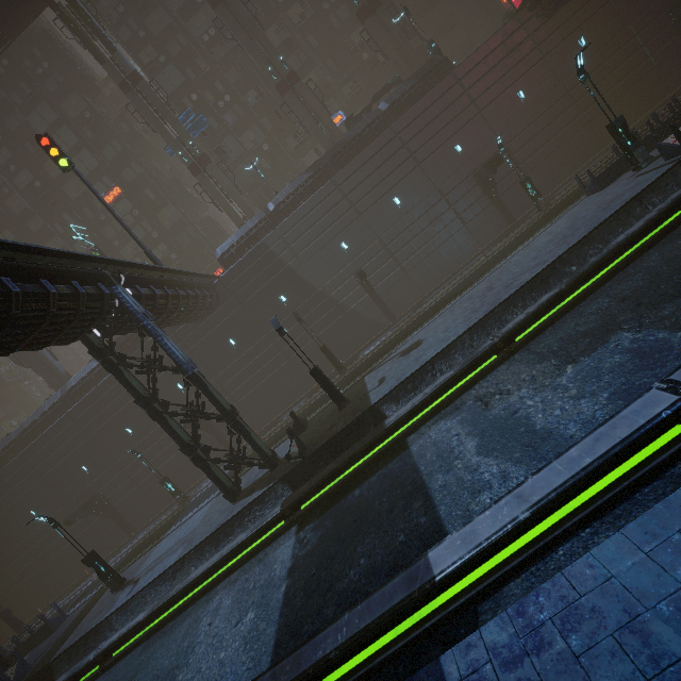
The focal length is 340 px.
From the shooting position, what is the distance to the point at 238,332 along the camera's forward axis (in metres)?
28.7

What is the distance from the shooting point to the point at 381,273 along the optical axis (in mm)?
27844

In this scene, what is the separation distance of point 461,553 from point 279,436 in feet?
56.6

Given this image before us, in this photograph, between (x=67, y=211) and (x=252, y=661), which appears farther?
(x=67, y=211)

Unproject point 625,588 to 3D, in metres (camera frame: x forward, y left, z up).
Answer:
(3.57, -2.99, -2.61)

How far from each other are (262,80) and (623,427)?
43.6m

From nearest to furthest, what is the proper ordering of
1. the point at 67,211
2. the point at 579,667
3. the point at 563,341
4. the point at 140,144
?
the point at 579,667, the point at 563,341, the point at 67,211, the point at 140,144

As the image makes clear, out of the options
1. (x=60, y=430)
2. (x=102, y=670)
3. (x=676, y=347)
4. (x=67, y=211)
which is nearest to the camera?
(x=676, y=347)

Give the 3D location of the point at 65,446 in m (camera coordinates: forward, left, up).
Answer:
(29.88, 24.13, -9.29)

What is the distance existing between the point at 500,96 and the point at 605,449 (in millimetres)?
30369

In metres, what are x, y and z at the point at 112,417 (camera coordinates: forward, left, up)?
(29.52, 19.78, -6.69)

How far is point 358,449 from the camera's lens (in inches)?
488

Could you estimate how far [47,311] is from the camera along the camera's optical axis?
456 inches

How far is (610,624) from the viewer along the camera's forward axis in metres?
3.43

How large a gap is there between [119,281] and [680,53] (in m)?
42.1

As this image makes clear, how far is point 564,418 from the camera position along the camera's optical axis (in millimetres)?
7715

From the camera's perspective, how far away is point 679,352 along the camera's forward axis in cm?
702

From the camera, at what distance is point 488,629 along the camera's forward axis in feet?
13.6

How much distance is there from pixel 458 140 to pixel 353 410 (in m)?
23.6

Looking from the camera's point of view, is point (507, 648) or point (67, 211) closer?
point (507, 648)

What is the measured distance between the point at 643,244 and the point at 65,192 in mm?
50690

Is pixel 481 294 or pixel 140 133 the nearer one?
pixel 481 294

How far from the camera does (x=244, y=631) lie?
9.44m
